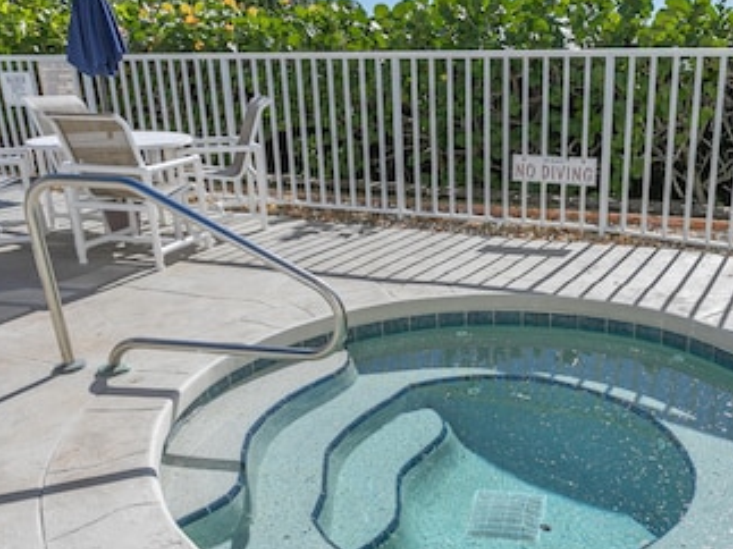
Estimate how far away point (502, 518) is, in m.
2.684
